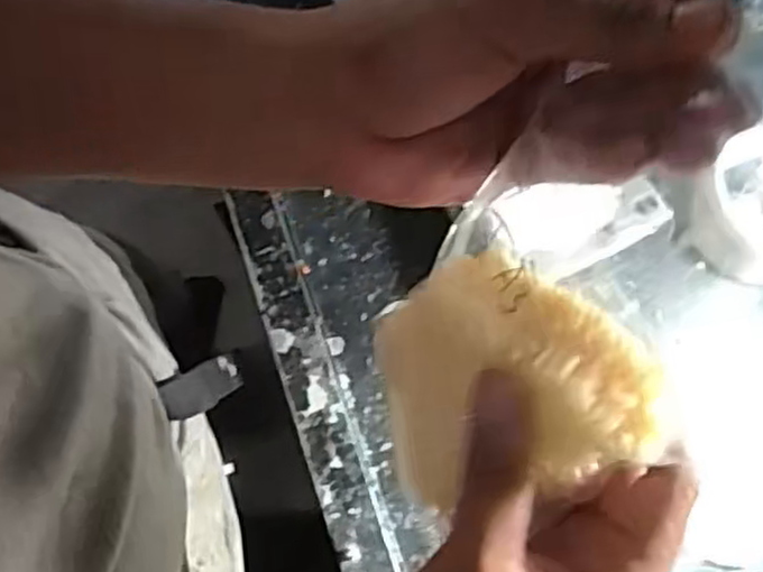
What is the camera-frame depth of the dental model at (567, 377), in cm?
28.2
